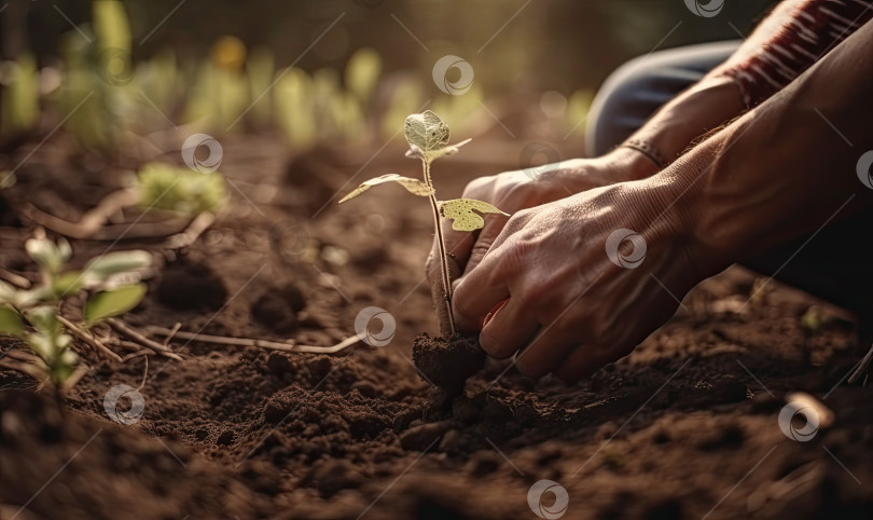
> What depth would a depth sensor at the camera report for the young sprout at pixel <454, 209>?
20.5 inches
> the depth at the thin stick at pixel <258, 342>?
25.1 inches
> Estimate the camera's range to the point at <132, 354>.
23.9 inches
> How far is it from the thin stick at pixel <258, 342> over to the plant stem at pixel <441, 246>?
5.9 inches
